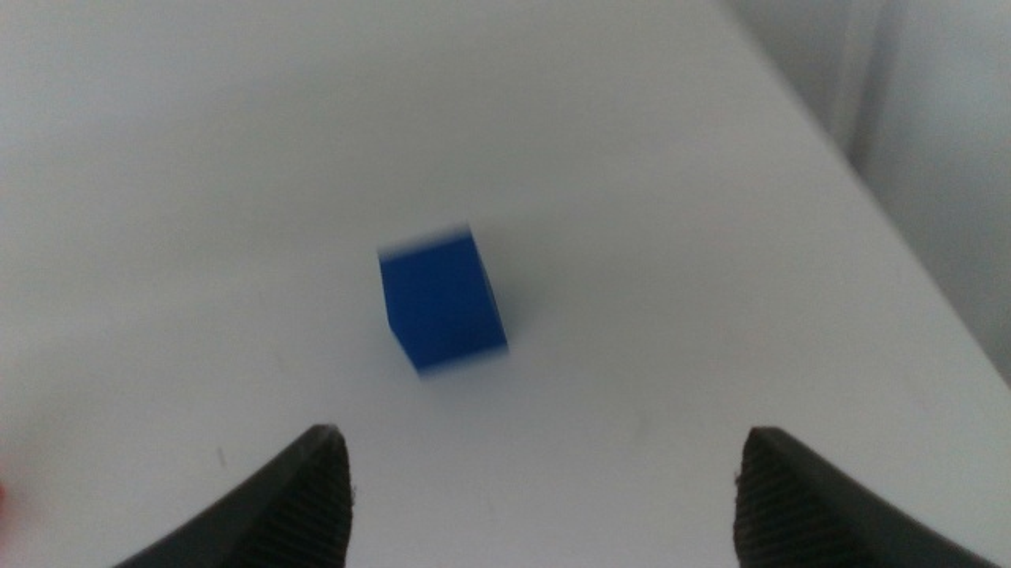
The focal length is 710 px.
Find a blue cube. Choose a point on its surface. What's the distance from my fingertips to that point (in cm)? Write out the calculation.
Where the fingertips would meet: pixel (539, 479), depth ≈ 11.9 cm
Blue cube: pixel (443, 300), depth ≈ 34.3 cm
Ahead = object depth - fingertip depth = 34.3 - 11.9 = 22.4 cm
Right of the fingertips ≈ -3.2 cm
Down from the fingertips ≈ -2.6 cm
Distance = sqrt(ahead^2 + right^2 + down^2) = sqrt(22.4^2 + (-3.2)^2 + (-2.6)^2) = 22.8 cm
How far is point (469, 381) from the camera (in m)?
0.372
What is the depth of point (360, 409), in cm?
37.5
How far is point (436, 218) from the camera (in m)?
0.449
